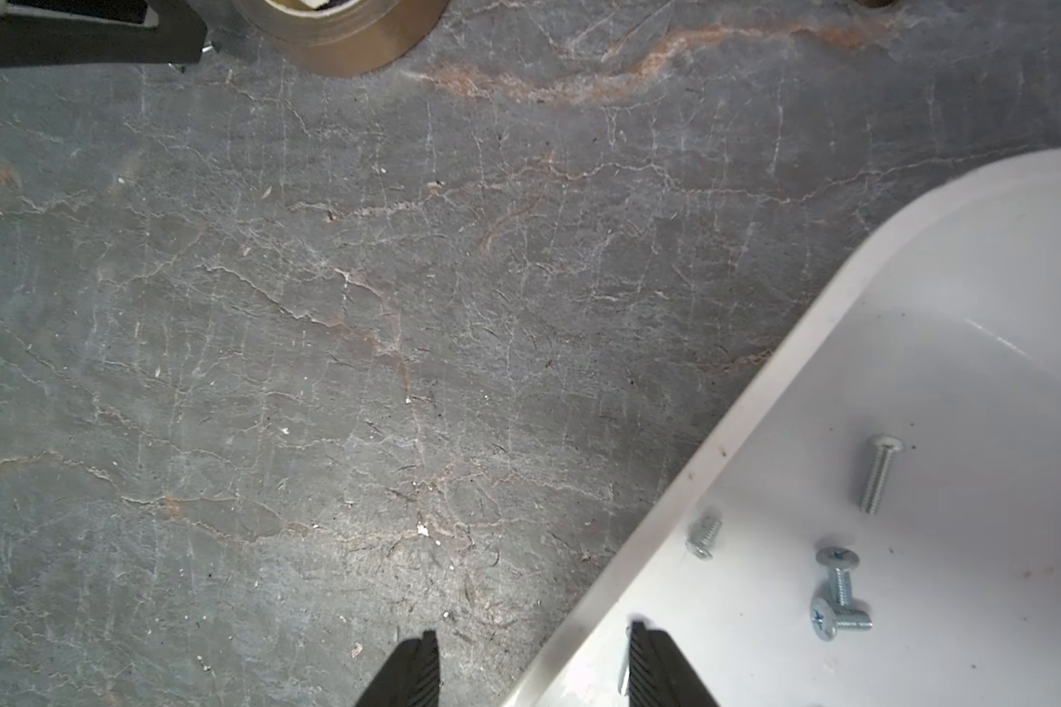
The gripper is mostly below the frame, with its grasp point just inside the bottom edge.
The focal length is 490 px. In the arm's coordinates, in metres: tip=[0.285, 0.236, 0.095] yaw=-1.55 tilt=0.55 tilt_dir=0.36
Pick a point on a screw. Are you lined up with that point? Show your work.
Screw: at (885, 443)
Going straight down, the gripper lands at: (552, 635)
Error right in the picture: about 0.096 m
Error up in the picture: about 0.042 m
Picture right, in the arm's axes = (cos(yaw), sin(yaw)) = (cos(-1.55), sin(-1.55)) = (0.021, -1.000)
Picture up, in the arm's axes = (-sin(yaw), cos(yaw)) = (1.000, 0.021)
Move = error right * picture right + error up * picture up = 0.096 * (0.021, -1.000) + 0.042 * (1.000, 0.021) = (0.044, -0.095) m
New position = tip + move = (0.285, 0.236) + (0.044, -0.095) = (0.329, 0.141) m
Length of the move = sqrt(0.044^2 + (-0.095)^2) = 0.105 m
Lined up (within 0.02 m)? 0.105 >= 0.02, so no
